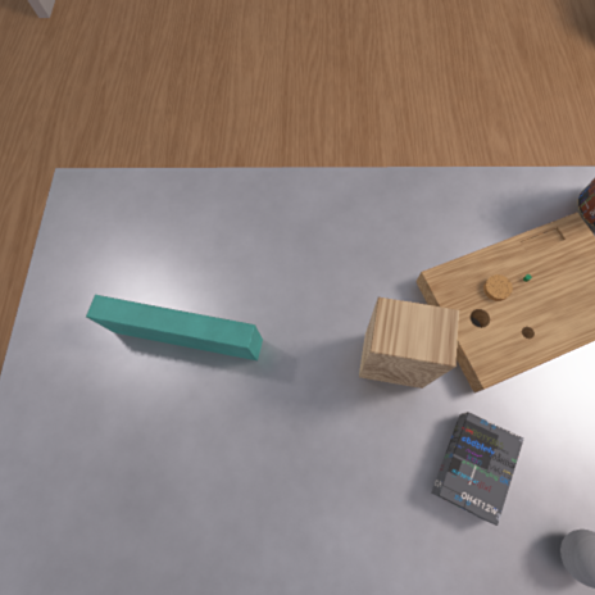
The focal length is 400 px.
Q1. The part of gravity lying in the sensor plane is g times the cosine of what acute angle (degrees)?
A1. 68°.

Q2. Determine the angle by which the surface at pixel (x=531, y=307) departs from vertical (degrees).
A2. 90°.

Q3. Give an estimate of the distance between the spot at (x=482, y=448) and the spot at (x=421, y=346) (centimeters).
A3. 13.1 cm.

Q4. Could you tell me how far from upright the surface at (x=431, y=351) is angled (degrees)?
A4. 90°.

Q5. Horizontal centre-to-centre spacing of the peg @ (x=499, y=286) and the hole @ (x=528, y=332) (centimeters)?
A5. 5.3 cm.

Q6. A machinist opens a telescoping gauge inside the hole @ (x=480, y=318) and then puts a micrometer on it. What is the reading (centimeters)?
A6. 2.0 cm.

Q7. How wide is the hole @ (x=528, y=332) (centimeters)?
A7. 1.3 cm.

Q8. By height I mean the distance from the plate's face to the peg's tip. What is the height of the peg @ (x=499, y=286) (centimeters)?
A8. 0.8 cm.

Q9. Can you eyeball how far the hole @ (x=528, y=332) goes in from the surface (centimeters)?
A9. 1.0 cm.

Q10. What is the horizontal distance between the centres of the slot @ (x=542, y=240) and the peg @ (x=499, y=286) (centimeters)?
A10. 8.2 cm.

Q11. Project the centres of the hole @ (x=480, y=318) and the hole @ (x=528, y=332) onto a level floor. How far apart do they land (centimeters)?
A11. 4.8 cm.

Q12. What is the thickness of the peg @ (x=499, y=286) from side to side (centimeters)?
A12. 2.7 cm.

